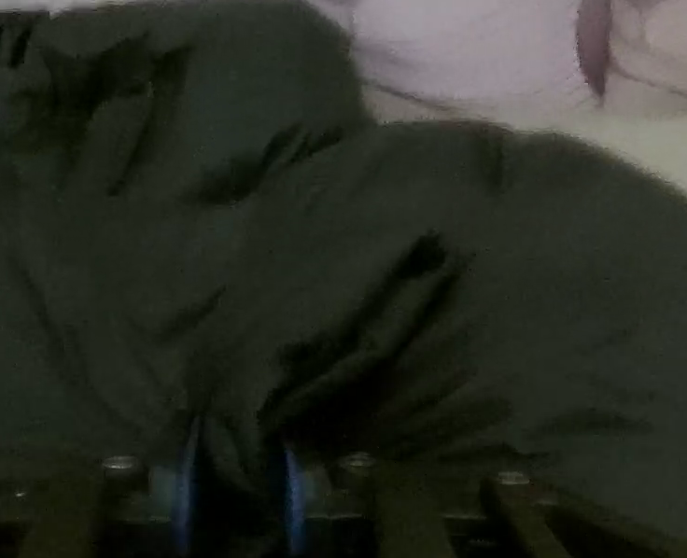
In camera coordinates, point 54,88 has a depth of 326mm.
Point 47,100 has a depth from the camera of 323mm.
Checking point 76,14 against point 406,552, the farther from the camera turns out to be point 76,14.
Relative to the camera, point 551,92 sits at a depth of 359mm.
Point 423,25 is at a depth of 348mm.
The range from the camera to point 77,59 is 326mm.
